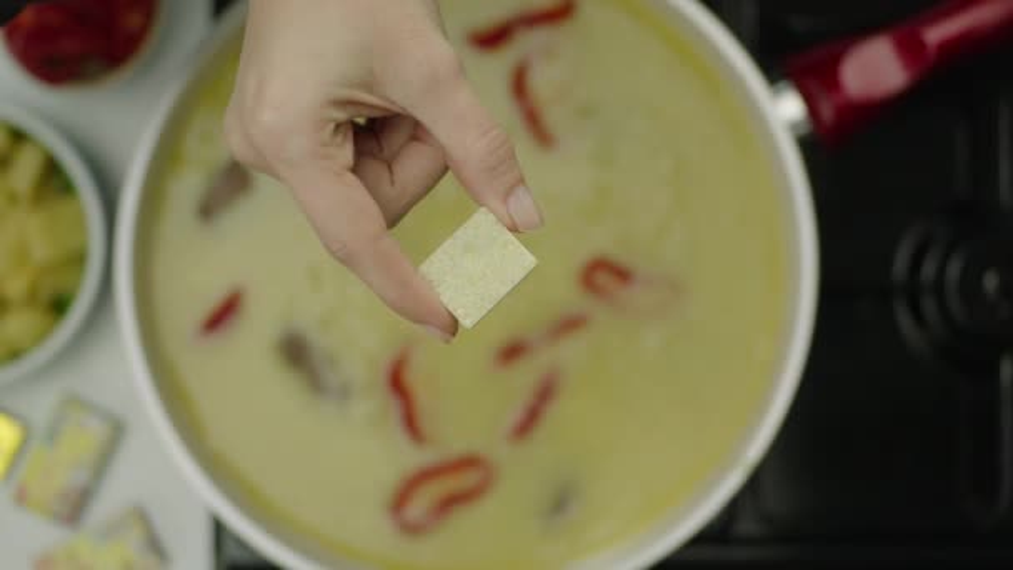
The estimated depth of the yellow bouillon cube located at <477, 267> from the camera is 565 mm.
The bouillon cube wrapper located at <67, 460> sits 707 mm from the camera.
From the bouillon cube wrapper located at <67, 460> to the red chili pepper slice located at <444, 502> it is 142 mm.
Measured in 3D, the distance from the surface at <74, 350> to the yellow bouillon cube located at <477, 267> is 213 mm.
